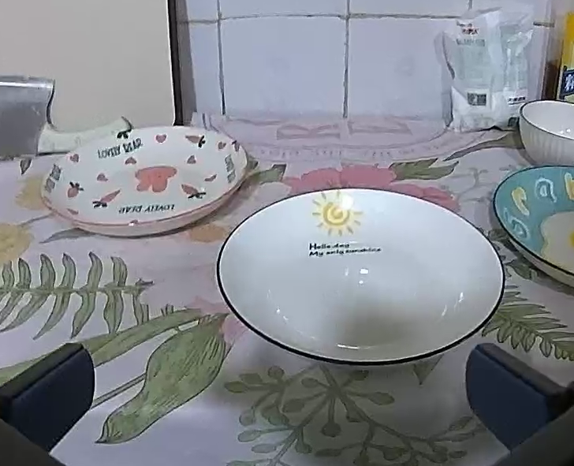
Prompt: More than 34cm between the camera and the spot at 132,106?
Response: Yep.

Prompt: how far away is the floral tablecloth at pixel 16,293 from the camera in this shot
Response: About 44.0cm.

Prompt: Say the depth of the spot at 460,113.
Response: About 67.6cm.

